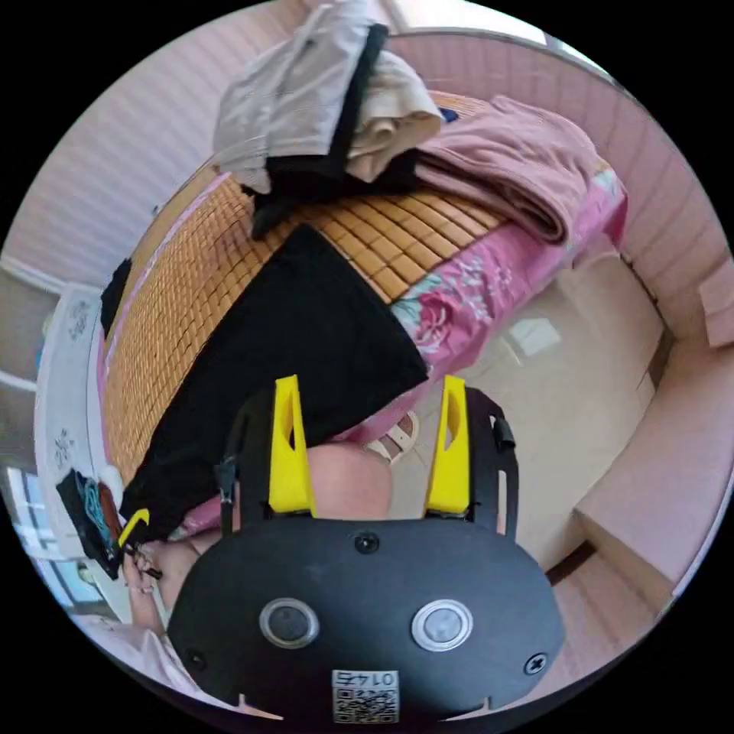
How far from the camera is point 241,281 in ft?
1.17

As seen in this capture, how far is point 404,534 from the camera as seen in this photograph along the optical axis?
4.5 cm

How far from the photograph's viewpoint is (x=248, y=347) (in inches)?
12.52

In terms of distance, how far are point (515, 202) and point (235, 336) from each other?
1.595ft

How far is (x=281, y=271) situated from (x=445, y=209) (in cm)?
27.4

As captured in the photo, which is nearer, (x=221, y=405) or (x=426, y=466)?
(x=221, y=405)

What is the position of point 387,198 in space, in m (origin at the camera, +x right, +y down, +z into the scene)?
(0.030, -0.297, 0.294)

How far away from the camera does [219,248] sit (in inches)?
16.39

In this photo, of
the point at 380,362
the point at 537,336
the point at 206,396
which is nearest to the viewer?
the point at 380,362

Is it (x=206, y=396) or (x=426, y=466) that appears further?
(x=426, y=466)

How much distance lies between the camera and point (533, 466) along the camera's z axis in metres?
0.71

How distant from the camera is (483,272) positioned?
0.815ft

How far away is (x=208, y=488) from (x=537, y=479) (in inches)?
44.25

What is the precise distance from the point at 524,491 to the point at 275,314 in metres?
1.07

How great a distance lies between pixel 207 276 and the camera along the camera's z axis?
0.41 metres

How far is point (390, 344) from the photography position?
255 millimetres

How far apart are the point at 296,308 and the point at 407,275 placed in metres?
0.16

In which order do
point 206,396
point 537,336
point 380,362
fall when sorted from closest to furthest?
1. point 380,362
2. point 206,396
3. point 537,336

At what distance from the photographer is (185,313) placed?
41.6 centimetres

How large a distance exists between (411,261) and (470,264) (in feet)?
0.26

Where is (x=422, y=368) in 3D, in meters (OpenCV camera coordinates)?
(0.063, -0.007, 0.255)

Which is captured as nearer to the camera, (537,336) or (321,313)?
(321,313)

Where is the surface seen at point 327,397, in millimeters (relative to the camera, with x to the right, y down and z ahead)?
(-56, 31, 283)
